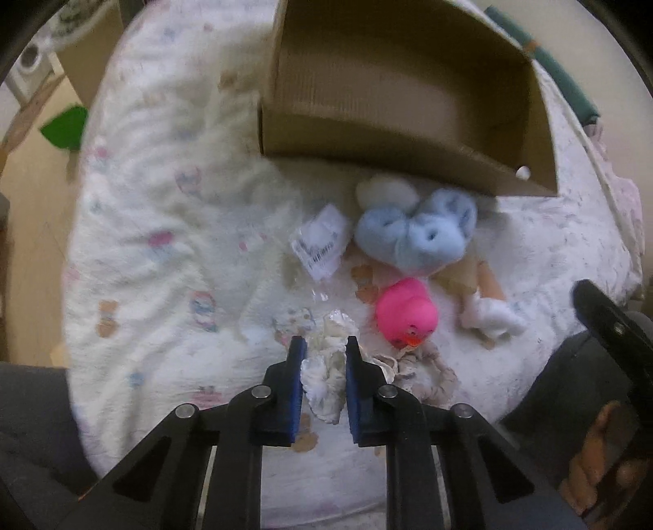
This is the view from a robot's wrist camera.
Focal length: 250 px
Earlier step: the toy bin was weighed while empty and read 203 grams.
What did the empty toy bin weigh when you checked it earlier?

203 grams

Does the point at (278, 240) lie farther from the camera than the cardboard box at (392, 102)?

no

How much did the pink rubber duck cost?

Can't tell from the photo.

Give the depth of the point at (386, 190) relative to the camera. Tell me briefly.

About 16.2 cm from the camera.

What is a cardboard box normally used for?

Storing or shipping things.

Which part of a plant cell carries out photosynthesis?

The chloroplast

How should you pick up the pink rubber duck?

Close your jaws gently around its body so you don't squash it.

